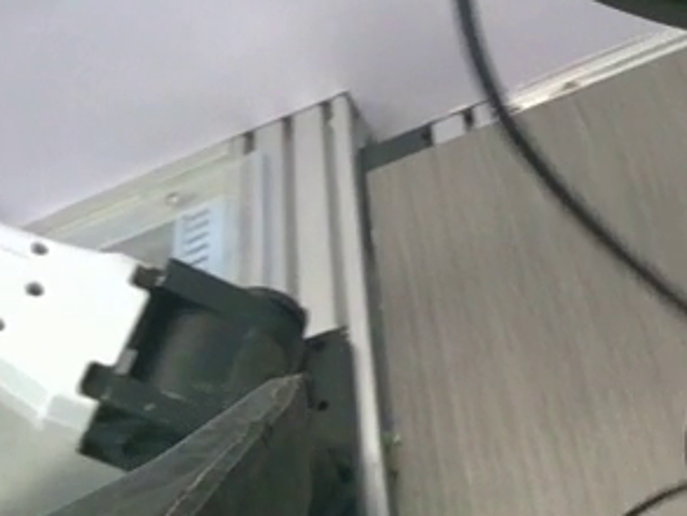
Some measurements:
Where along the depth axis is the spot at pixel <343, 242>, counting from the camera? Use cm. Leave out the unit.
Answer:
61.6
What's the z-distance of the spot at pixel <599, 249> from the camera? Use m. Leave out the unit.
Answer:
0.522
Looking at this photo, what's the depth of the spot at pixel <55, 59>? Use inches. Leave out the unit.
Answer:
27.1
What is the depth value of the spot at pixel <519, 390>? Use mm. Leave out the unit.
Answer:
490
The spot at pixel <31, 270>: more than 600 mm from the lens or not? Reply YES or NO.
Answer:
NO
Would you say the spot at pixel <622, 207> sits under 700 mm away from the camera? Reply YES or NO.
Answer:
YES
